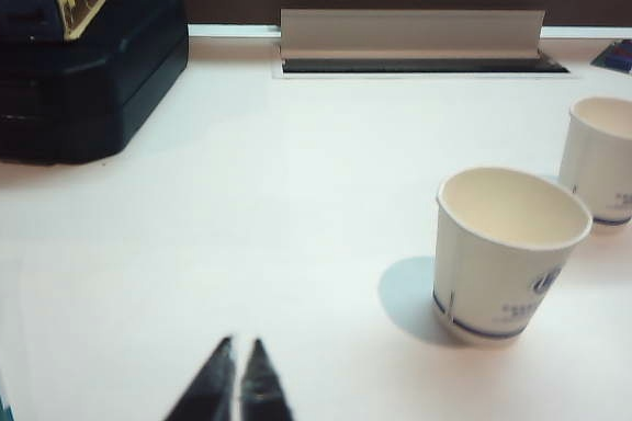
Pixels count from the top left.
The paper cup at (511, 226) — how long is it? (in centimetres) Approx. 10.0 centimetres
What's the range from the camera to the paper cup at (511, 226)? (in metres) Approx. 0.300 metres
